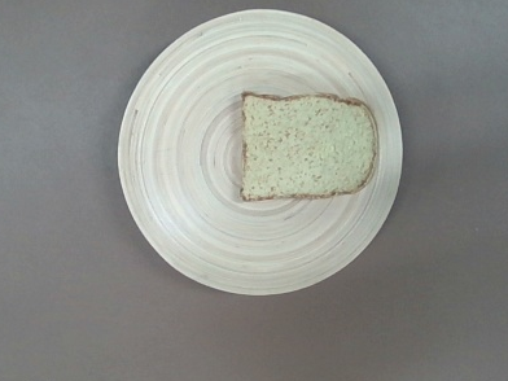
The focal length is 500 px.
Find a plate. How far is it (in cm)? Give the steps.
Location: (233, 245)
Endpoints: (118, 152), (401, 152)
Size in the image = 401 − 118 = 283 px
Real size ≈ 30.2 cm
Depth = focal length × real size ÷ size in the image = 500 × 30.2 ÷ 283 = 53.4 cm
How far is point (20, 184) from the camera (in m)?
0.57
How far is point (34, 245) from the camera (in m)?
0.58
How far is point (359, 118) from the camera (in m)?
0.52
